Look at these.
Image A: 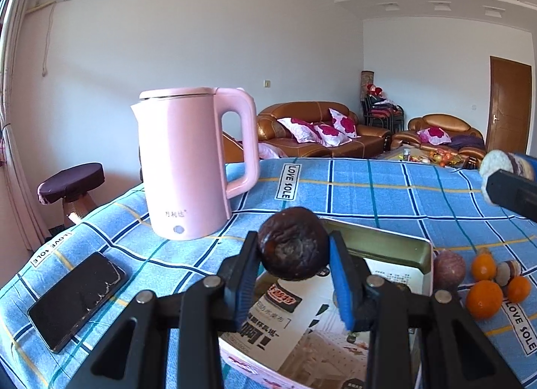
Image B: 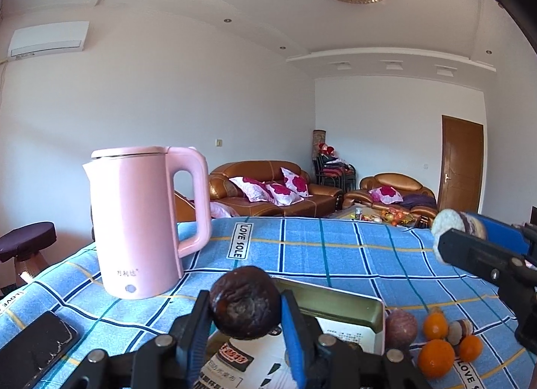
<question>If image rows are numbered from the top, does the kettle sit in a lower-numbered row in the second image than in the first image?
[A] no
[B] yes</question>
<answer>[A]</answer>
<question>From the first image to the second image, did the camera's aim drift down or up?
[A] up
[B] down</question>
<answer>[A]</answer>
